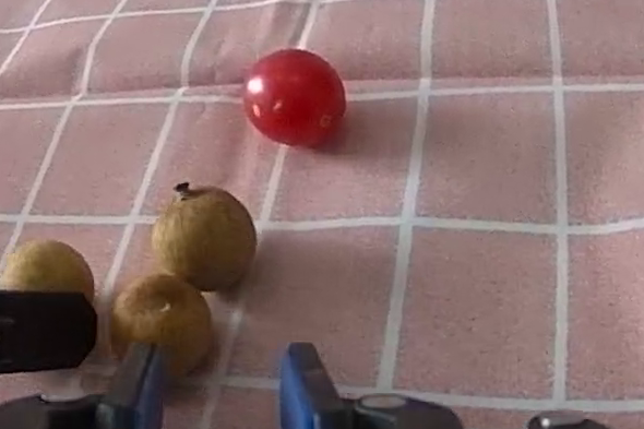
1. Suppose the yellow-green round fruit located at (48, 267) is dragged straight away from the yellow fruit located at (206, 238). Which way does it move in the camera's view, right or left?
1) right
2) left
2)
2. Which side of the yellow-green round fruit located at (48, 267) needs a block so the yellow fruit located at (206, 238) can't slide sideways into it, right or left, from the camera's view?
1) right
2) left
1)
